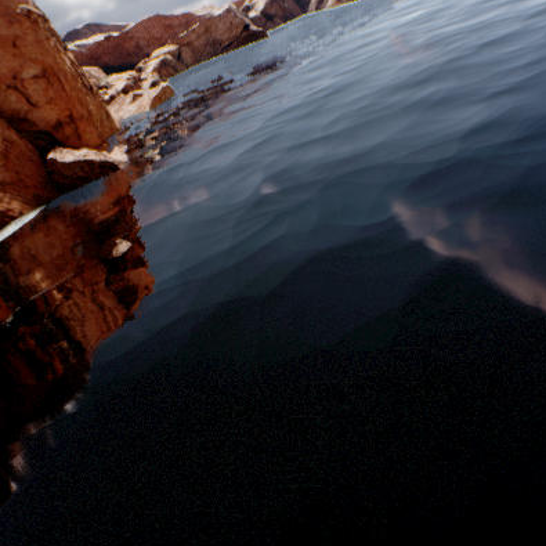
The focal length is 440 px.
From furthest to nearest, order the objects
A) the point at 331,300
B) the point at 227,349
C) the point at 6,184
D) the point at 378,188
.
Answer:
1. the point at 6,184
2. the point at 378,188
3. the point at 331,300
4. the point at 227,349

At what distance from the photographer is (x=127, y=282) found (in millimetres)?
17245

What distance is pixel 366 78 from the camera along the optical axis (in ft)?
122

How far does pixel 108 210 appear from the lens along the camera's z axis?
88.0 ft

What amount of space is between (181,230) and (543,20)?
1234 inches

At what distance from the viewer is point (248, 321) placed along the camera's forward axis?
41.8ft

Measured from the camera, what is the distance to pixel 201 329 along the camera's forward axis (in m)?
12.9

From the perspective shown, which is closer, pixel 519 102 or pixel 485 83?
pixel 519 102

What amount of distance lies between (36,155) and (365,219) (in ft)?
99.2

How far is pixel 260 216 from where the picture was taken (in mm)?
19301

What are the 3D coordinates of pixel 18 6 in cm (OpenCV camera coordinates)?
(-2308, -2359, 4189)

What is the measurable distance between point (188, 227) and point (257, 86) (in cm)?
3493

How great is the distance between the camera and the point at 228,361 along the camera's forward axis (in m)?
11.3

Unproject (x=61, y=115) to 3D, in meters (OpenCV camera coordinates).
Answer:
(-19.72, -14.27, 41.89)

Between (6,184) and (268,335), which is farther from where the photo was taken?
(6,184)

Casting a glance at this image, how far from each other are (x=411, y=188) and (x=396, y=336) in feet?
28.2

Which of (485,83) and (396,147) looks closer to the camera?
(396,147)

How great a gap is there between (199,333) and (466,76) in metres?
24.5

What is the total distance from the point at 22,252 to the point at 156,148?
17.2 m

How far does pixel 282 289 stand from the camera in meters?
13.8

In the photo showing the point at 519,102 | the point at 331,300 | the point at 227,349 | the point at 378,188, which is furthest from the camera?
the point at 519,102

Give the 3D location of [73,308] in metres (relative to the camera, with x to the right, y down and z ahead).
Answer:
(-7.76, 1.43, 16.51)

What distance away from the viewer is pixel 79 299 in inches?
674
